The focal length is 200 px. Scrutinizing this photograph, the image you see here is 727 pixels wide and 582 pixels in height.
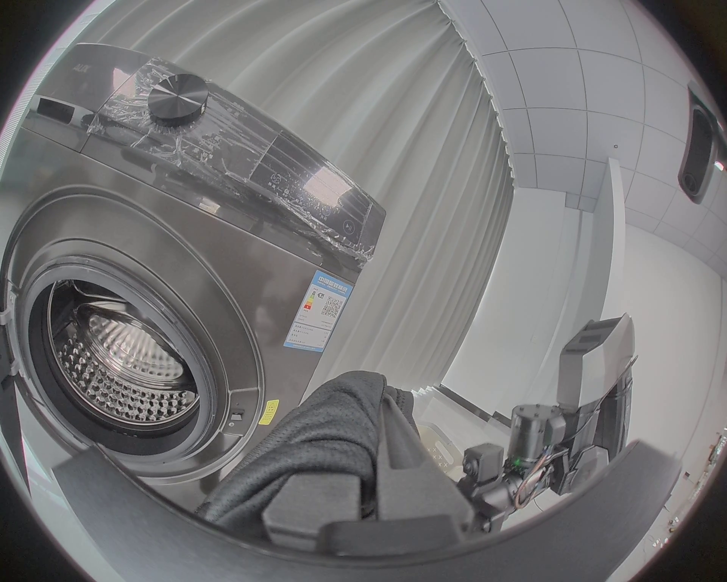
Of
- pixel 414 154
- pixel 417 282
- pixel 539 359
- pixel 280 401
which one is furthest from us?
pixel 539 359

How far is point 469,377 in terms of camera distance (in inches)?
79.59

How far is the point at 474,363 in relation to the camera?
6.700 ft

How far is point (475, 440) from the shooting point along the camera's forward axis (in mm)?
1233

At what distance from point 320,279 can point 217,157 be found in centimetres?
17.9

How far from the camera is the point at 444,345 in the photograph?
71.68 inches

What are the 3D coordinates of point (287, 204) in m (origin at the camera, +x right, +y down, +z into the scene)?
(-0.078, -0.090, 0.187)

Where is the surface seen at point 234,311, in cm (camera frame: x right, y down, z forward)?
(-14.4, 2.3, 19.7)

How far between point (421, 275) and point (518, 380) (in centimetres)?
183.7

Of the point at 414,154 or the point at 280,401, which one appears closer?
the point at 280,401

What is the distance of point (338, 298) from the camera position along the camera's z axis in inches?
10.90

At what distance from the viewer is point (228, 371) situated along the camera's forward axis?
21.3cm

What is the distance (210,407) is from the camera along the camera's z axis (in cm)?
20.2

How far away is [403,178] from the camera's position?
888 millimetres

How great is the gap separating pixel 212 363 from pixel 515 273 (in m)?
2.745

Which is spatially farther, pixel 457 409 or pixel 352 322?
pixel 457 409

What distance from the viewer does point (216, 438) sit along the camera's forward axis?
21.6 cm

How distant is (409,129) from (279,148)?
86.2 cm

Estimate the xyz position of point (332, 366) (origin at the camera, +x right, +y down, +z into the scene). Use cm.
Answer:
(-14.8, 36.4, 91.3)

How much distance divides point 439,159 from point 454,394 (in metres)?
2.382

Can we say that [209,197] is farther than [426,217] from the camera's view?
No

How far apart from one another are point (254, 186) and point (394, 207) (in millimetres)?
831

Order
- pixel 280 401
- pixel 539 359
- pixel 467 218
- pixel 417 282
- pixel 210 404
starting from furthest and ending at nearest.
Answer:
pixel 539 359, pixel 467 218, pixel 417 282, pixel 280 401, pixel 210 404
